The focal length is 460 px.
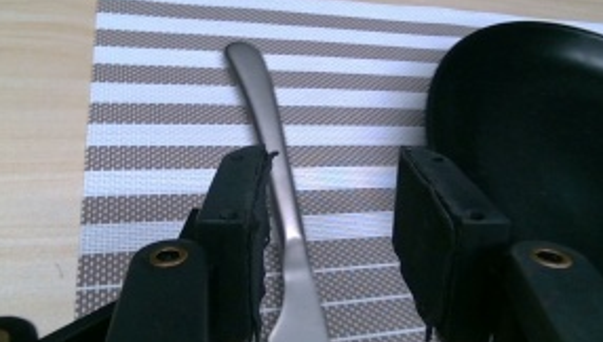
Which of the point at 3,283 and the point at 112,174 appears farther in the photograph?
the point at 112,174

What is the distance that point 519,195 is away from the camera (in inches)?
8.05

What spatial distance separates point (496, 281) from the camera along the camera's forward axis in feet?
0.24

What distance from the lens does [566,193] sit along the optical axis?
8.38 inches

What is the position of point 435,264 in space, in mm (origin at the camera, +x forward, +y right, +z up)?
(81, 23, -16)

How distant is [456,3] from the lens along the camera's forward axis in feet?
0.96

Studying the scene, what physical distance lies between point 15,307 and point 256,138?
0.11 metres

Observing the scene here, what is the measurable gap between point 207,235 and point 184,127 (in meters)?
0.13

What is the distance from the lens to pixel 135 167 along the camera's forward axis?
177mm

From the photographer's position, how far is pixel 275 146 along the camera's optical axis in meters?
0.19

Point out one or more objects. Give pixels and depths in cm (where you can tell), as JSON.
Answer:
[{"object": "knife", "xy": [279, 148]}, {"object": "plate", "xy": [587, 153], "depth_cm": 22.9}]

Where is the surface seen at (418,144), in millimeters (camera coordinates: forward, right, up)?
(219, 56, 13)

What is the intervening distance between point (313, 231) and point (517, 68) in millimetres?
149

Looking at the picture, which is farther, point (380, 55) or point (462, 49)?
point (380, 55)

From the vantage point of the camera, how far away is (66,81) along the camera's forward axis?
0.628 ft

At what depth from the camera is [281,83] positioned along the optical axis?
0.720 ft

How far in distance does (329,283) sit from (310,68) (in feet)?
0.36

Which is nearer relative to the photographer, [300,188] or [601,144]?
[300,188]
